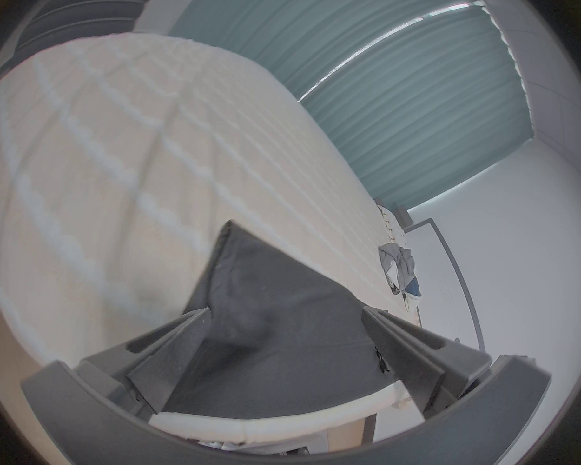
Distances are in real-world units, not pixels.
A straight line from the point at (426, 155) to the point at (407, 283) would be 1469 mm long.
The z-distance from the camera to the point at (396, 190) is 1632 mm.
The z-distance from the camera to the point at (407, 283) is 610 mm.
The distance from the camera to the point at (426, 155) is 1271 mm.
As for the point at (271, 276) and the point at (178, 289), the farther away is the point at (271, 276).
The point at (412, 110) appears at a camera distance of 1042 mm.
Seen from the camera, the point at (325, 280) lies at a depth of 265 mm.
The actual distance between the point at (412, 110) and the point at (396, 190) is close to 853 mm.
